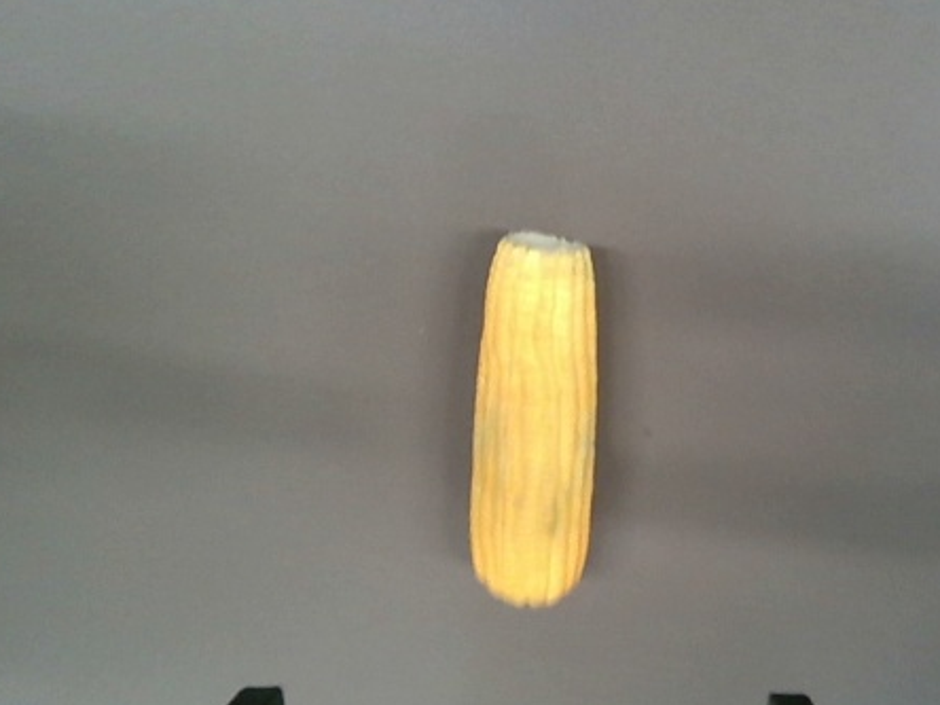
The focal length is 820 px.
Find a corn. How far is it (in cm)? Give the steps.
Position in the image: (534, 420)
Edge pixels: (472, 417), (595, 422)
Apparent span = sqrt((595 - 472)^2 + (422 - 417)^2) = 123 px
Real span: about 4.9 cm
Distance from the camera = focal length * real span / apparent span = 820 * 4.9 / 123 = 32.7 cm
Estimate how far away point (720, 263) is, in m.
0.33
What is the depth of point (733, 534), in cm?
38.0
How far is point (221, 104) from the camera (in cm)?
31.2
